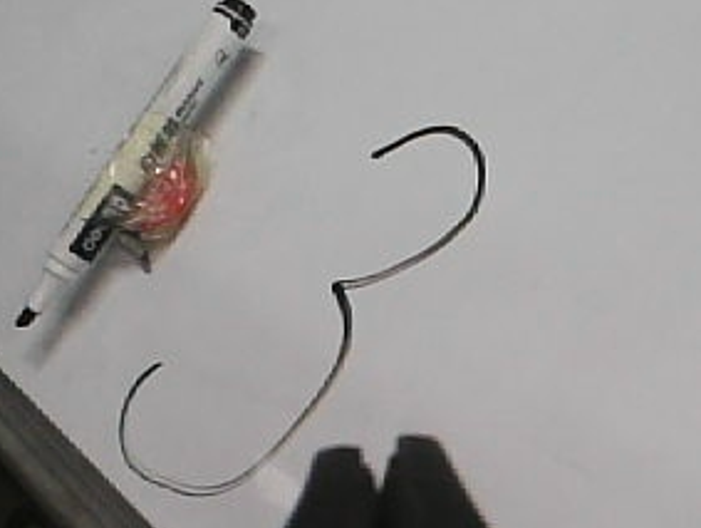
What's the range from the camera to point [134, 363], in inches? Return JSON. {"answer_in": 16.2}
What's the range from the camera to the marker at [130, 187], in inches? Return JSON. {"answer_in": 16.5}
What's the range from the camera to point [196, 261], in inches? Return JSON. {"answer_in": 16.4}
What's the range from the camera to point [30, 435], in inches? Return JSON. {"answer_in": 16.5}
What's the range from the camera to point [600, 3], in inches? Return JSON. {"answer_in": 14.6}
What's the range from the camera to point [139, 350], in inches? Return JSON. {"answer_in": 16.2}
